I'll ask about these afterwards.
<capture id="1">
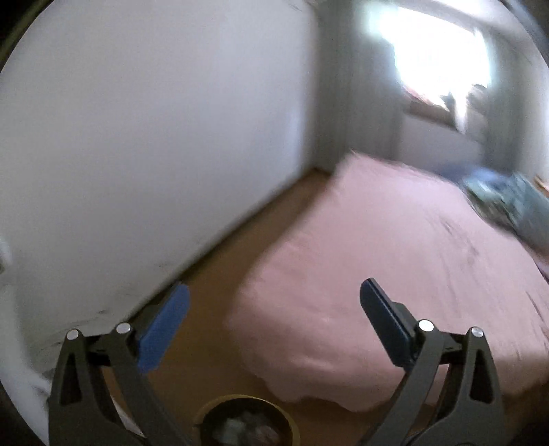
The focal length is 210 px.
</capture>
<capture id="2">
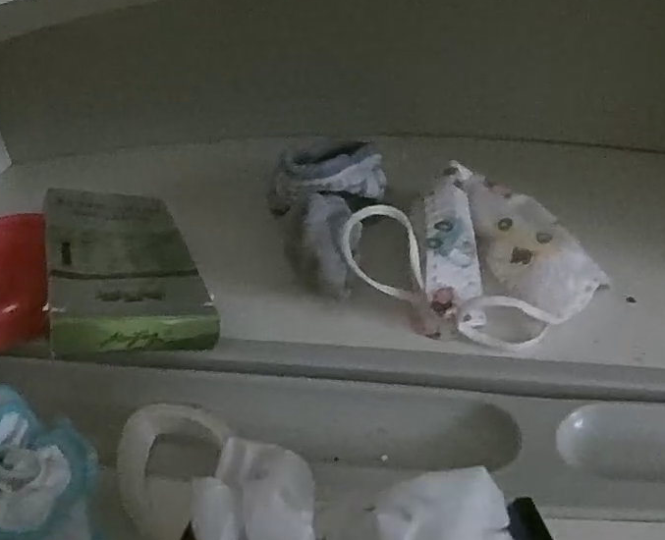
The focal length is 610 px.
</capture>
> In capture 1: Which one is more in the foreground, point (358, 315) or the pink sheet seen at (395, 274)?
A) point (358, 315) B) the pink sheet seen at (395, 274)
A) point (358, 315)
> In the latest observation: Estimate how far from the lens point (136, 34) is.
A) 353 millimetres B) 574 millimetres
A) 353 millimetres
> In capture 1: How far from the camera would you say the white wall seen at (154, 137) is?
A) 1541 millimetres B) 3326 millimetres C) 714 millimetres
C) 714 millimetres
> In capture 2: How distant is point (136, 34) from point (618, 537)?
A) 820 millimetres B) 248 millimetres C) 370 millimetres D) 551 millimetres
C) 370 millimetres
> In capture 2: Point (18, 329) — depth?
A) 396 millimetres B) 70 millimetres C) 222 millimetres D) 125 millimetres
C) 222 millimetres
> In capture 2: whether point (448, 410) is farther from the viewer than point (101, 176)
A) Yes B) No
B) No
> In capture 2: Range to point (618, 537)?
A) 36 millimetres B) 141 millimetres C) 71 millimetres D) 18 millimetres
B) 141 millimetres
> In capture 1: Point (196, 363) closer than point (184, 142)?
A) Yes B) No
A) Yes
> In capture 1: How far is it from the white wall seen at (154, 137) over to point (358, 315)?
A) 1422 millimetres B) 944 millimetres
B) 944 millimetres
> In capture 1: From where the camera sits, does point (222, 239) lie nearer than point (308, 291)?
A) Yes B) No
B) No
